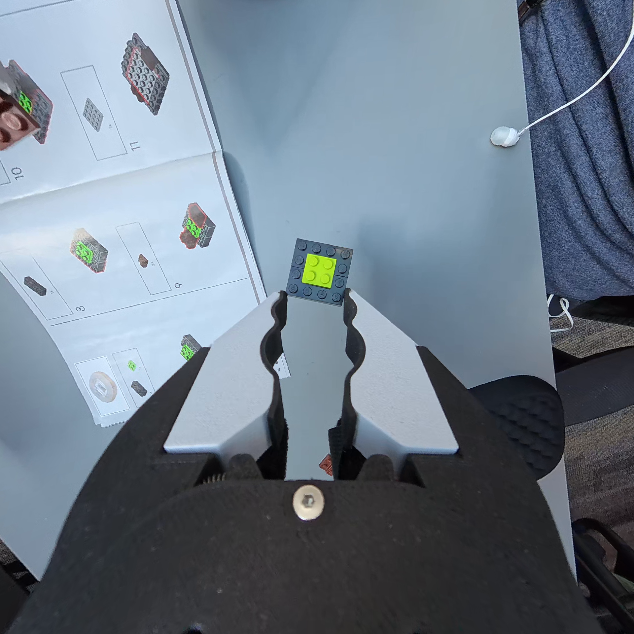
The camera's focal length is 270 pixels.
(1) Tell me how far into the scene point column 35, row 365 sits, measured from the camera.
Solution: About 22.3cm
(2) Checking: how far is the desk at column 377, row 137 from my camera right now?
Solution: About 20.7cm
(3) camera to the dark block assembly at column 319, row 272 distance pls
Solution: About 14.4cm
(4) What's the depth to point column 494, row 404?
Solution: About 25.7cm
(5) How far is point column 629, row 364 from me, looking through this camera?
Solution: About 38.1cm
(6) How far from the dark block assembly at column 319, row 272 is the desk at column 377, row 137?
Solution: About 14.0cm
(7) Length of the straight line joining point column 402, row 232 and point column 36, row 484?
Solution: About 40.7cm
